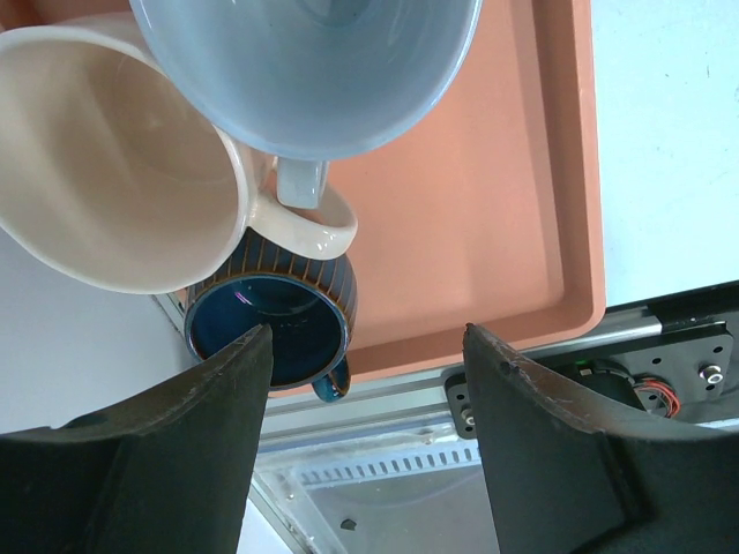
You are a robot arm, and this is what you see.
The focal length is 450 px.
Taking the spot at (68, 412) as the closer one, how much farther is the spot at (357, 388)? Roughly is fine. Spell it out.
Eight centimetres
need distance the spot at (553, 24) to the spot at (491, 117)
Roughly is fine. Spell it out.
Four centimetres
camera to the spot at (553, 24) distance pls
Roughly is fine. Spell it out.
Nineteen centimetres
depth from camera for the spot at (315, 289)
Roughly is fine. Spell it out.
Twenty centimetres
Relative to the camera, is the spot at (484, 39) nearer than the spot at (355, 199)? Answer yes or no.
Yes
